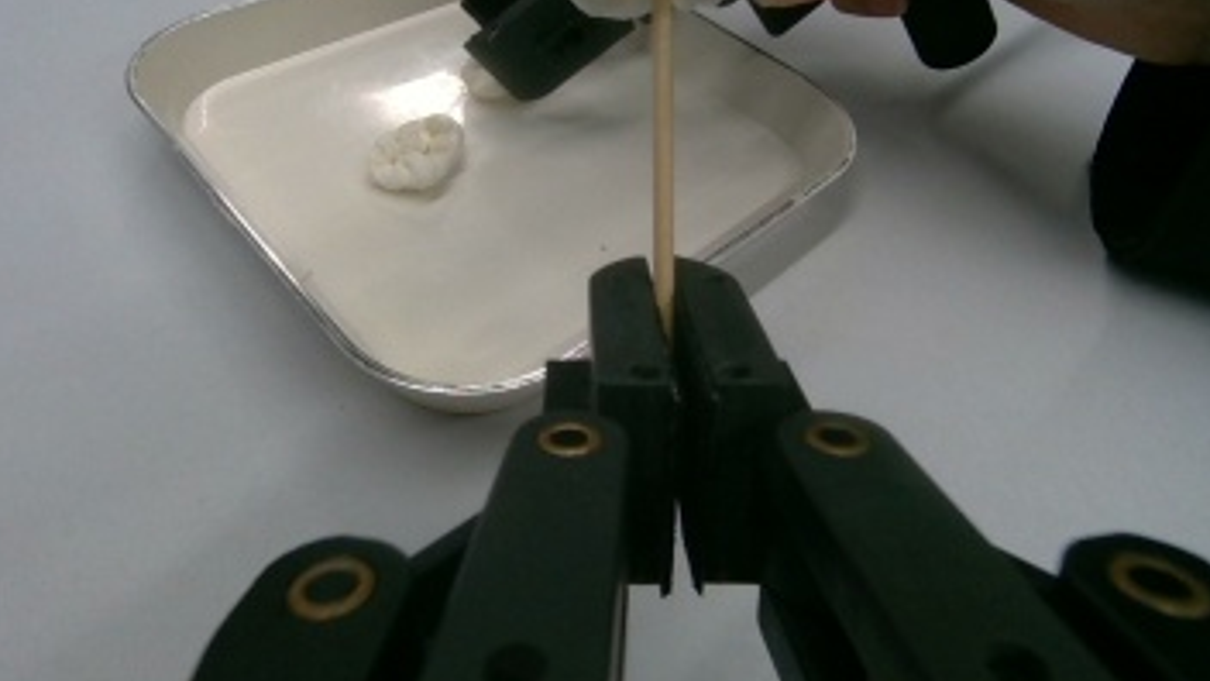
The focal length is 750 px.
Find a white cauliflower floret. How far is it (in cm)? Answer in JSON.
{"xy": [414, 153], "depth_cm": 18.8}
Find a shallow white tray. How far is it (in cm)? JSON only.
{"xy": [438, 276], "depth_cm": 17.2}
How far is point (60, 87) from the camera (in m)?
0.207
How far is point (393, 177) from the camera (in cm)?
18.6
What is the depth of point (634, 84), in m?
0.232
